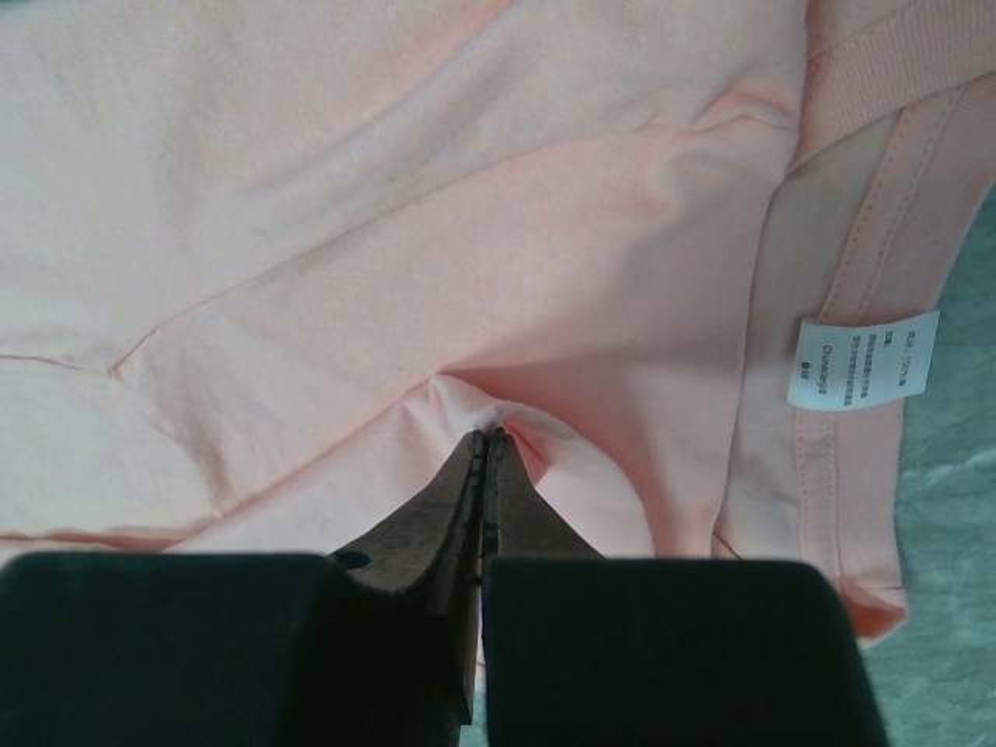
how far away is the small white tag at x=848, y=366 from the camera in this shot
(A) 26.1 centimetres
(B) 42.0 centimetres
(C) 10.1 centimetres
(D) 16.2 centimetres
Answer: (D) 16.2 centimetres
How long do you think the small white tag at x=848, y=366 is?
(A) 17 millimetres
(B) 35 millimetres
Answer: (B) 35 millimetres
